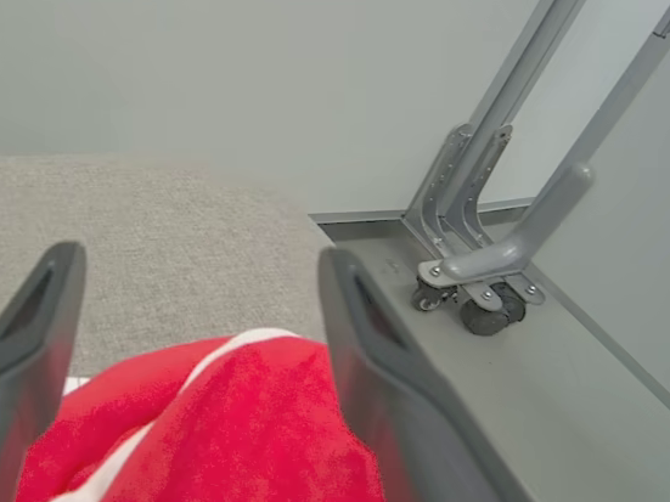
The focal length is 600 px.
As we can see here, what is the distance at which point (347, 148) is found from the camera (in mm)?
808

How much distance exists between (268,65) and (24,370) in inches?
24.61

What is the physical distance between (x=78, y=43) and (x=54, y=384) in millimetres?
542

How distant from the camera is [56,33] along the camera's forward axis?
0.52 m

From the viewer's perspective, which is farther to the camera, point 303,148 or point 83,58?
point 303,148

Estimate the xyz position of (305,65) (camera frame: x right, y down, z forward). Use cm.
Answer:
(-3.4, -21.2, 68.1)

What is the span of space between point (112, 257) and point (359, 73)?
52.1cm

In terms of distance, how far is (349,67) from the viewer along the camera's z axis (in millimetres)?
716

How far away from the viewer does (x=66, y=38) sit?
0.52m

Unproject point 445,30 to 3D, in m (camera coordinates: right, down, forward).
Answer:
(0.130, -0.266, 0.751)

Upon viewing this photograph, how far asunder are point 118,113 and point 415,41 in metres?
0.36

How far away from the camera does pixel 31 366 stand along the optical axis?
0.244 feet

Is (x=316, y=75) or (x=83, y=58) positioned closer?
(x=83, y=58)

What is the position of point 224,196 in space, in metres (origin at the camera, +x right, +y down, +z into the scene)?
(-0.067, -0.033, 0.357)

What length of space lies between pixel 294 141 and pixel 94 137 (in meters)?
0.25

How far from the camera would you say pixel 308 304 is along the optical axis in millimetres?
300

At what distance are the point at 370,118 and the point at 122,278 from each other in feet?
1.90

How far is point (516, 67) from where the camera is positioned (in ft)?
2.80

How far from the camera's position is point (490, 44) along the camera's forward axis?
808mm

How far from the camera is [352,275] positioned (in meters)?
0.10
